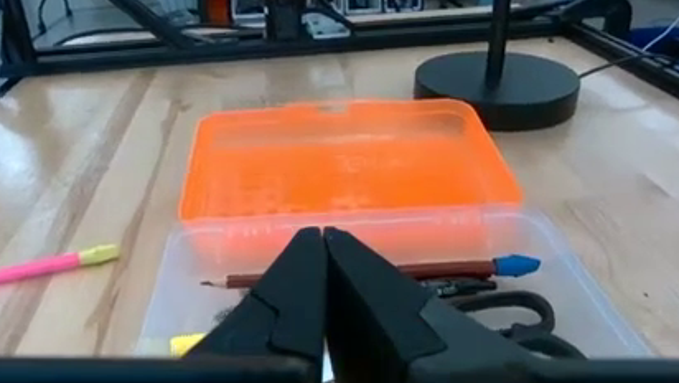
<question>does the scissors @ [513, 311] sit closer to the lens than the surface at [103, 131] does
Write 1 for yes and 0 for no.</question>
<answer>1</answer>
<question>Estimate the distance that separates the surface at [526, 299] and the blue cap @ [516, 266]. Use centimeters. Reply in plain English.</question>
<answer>Between the surface at [526, 299] and the blue cap @ [516, 266], the distance is 3.0 centimeters.</answer>
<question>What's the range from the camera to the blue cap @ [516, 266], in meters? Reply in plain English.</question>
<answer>The blue cap @ [516, 266] sits 0.317 meters from the camera.</answer>
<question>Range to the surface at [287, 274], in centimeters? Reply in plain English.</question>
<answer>Measured from the camera, the surface at [287, 274] is 8.3 centimeters away.</answer>
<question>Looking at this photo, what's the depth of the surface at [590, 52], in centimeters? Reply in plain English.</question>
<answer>The surface at [590, 52] is at a depth of 65.3 centimeters.</answer>
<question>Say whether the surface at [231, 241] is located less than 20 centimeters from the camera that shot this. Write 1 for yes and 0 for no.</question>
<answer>0</answer>
